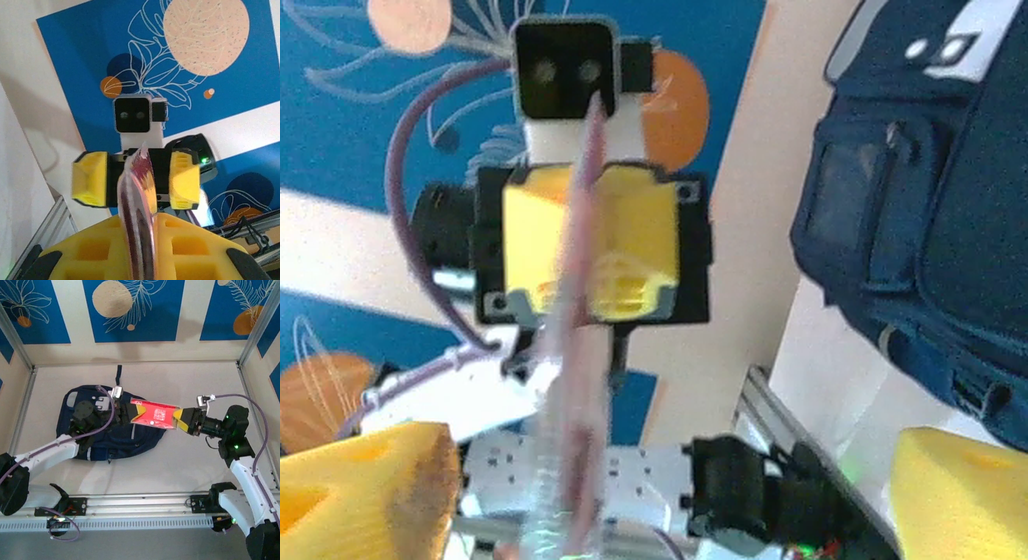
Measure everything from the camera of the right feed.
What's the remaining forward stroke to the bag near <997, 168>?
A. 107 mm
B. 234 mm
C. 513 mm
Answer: B. 234 mm
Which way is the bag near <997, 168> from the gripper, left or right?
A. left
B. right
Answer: B. right
